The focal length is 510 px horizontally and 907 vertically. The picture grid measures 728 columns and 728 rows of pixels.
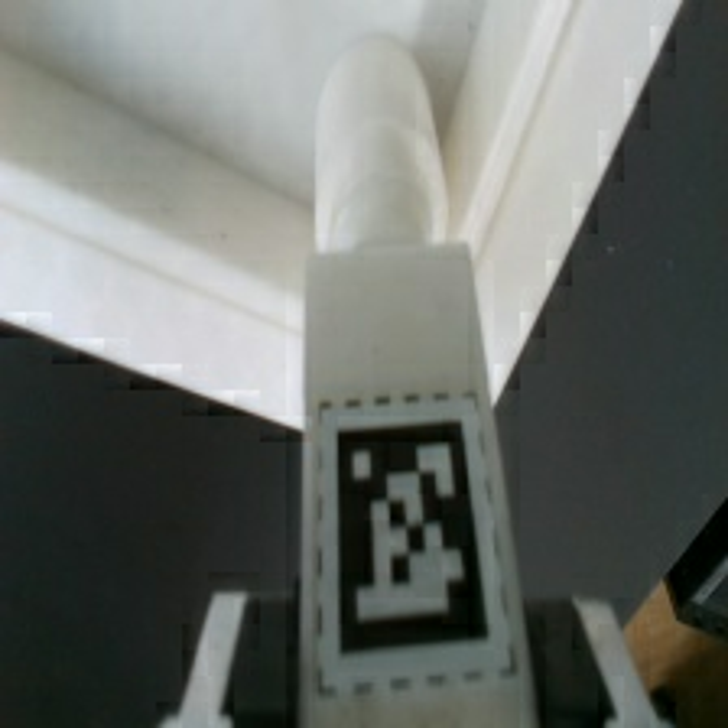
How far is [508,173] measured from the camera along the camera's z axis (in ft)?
0.410

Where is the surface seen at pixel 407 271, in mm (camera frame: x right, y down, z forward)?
(6, -8, 85)

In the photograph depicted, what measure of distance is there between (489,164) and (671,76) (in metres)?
0.068

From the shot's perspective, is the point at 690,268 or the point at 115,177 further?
the point at 690,268

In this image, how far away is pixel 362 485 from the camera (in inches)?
2.91

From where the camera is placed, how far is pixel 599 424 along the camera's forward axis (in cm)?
20.9

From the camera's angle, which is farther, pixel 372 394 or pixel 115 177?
pixel 115 177

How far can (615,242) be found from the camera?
173 mm

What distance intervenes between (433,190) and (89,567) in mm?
184

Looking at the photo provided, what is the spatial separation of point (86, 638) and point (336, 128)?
0.197 metres

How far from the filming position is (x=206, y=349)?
0.139 meters

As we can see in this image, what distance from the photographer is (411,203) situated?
3.76 inches

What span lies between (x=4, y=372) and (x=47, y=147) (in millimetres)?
75

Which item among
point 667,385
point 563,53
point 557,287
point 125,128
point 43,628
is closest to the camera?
point 563,53

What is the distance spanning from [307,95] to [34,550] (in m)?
0.162

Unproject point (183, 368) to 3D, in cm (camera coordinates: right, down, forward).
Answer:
(-5.1, 0.2, 14.1)

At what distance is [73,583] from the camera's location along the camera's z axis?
221mm

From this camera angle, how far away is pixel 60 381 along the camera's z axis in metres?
0.176

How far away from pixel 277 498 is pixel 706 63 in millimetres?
169

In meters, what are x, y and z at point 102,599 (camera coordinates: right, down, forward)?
(-0.117, 0.060, 0.227)

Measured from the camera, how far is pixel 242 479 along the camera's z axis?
0.203 metres

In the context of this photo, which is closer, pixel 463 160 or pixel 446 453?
pixel 446 453

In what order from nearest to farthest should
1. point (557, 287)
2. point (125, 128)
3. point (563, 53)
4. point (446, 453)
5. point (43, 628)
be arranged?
point (446, 453)
point (563, 53)
point (125, 128)
point (557, 287)
point (43, 628)
